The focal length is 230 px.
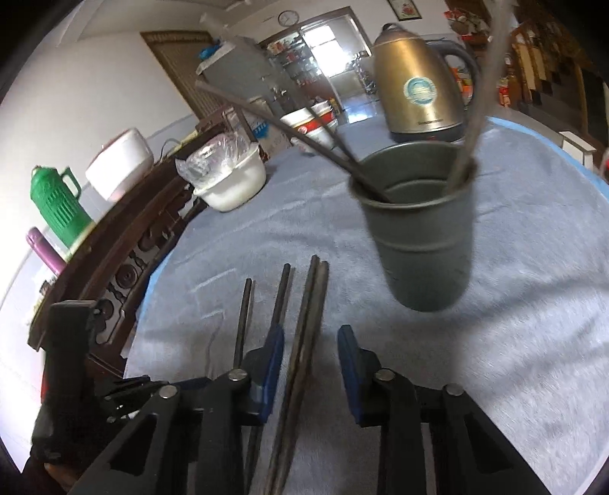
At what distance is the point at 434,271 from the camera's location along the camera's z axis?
0.412 ft

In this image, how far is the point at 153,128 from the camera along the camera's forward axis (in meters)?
1.43

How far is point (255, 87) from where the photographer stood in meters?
2.08

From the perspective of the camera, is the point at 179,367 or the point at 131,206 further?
the point at 131,206

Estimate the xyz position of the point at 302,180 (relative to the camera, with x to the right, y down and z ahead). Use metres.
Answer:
(-0.009, -0.168, 0.427)

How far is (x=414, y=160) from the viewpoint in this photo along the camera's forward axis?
0.14m

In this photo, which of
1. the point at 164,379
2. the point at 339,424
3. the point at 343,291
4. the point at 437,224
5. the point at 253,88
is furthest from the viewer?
the point at 253,88

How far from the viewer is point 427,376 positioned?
0.13m

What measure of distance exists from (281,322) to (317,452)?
12.4 cm

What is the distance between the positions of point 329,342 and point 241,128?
1654mm

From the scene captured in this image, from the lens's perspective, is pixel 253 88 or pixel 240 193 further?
pixel 253 88

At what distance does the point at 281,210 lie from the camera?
377mm

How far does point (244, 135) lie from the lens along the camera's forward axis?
1401 mm

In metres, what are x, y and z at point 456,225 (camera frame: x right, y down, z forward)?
(0.075, -0.022, 0.100)

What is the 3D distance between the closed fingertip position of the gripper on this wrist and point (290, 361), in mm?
68

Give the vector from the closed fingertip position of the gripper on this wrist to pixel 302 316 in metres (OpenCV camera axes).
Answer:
(-0.005, 0.007, 0.080)

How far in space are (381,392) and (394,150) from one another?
0.490 feet

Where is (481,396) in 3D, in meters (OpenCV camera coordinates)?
(0.109, 0.080, 0.100)

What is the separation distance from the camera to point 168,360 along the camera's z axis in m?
0.26

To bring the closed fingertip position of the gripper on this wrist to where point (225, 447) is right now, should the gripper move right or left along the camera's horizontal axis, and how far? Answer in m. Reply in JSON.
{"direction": "left", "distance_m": 0.023}

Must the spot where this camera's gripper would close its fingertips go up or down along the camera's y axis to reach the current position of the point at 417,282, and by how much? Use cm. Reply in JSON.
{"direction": "up", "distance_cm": 2.8}

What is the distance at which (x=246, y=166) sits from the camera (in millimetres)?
442

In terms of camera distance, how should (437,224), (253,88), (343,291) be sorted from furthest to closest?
1. (253,88)
2. (343,291)
3. (437,224)

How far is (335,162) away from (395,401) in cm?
12.8

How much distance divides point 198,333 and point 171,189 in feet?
1.68

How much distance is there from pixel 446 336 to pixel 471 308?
0.03 metres

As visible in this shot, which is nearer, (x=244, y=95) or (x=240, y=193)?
(x=240, y=193)
